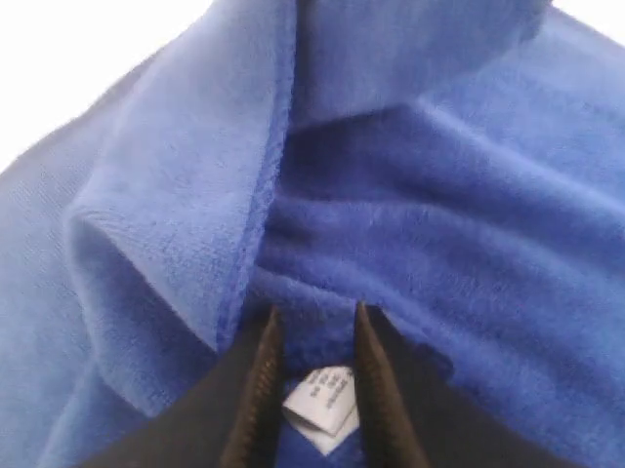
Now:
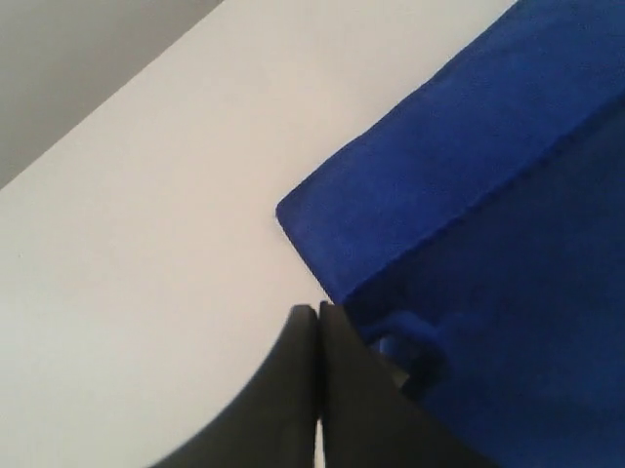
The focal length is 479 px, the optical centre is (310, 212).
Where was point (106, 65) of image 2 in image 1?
out of view
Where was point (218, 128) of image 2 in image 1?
out of view
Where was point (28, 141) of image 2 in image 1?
out of view
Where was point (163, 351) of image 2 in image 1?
out of view
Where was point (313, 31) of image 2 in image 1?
out of view
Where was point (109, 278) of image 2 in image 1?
out of view
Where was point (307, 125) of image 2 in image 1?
out of view
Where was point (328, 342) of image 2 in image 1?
on the gripper
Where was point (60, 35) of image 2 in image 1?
out of view
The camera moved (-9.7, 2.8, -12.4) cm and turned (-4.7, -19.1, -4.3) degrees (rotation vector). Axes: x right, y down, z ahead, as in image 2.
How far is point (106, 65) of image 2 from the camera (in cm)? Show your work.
In image 1: out of view, so can't triangulate
Depth: about 49.7 cm
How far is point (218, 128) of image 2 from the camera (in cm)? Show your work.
In image 1: out of view, so can't triangulate
Depth: about 39.5 cm
